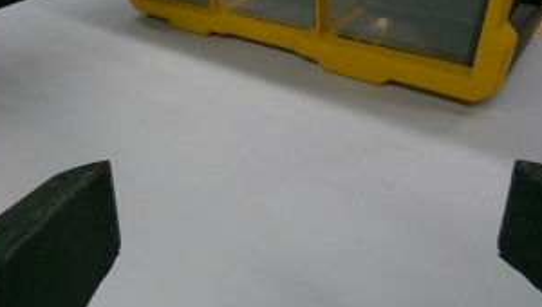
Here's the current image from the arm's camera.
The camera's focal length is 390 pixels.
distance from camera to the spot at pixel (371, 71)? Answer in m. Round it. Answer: 0.29 m.
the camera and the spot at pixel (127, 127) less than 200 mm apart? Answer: Nope.
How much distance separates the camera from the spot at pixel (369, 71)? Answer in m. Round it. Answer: 0.29 m.
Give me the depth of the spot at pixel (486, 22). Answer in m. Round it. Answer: 0.22 m.
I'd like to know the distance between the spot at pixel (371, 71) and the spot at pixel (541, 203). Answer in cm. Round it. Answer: 22 cm.
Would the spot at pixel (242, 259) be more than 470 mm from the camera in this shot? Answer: Nope.
